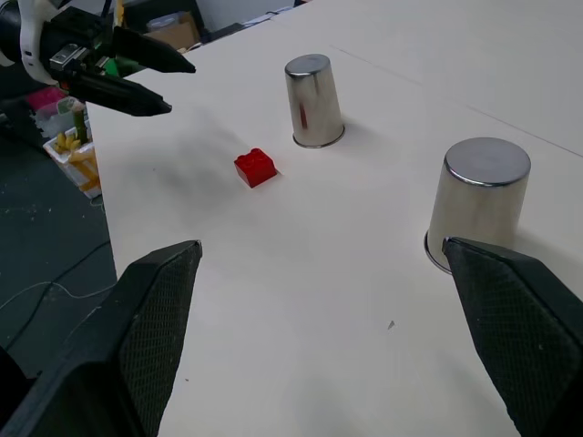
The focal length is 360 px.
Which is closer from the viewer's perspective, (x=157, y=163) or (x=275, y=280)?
(x=275, y=280)

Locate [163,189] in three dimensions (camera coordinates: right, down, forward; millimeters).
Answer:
(-130, -30, 380)

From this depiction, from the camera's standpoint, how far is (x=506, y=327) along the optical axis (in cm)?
7.4

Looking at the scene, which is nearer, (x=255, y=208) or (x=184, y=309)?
(x=184, y=309)

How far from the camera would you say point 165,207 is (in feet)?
1.181

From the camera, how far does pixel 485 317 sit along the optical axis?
0.082 meters

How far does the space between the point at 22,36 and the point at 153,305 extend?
1.010 ft

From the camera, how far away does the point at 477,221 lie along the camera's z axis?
22.0 cm

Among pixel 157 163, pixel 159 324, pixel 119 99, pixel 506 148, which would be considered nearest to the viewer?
pixel 159 324

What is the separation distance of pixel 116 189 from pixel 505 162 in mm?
370

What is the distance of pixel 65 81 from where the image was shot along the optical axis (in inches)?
10.82

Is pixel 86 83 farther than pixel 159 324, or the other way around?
pixel 86 83

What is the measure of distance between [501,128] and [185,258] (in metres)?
0.355

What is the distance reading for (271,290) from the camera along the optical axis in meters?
0.265

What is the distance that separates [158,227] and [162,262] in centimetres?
28.1

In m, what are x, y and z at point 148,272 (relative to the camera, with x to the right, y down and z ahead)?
(-0.028, 0.011, 0.074)

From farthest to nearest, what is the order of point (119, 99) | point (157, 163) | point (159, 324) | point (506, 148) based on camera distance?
point (157, 163) > point (119, 99) > point (506, 148) > point (159, 324)

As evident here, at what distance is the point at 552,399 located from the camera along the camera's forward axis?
6.1 cm

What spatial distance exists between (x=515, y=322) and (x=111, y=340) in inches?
2.97

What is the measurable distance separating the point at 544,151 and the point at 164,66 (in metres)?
0.357

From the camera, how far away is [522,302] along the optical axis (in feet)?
0.227

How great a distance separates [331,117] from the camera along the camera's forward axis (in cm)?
37.0

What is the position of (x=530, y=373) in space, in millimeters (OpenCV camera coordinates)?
(46, 29, 67)
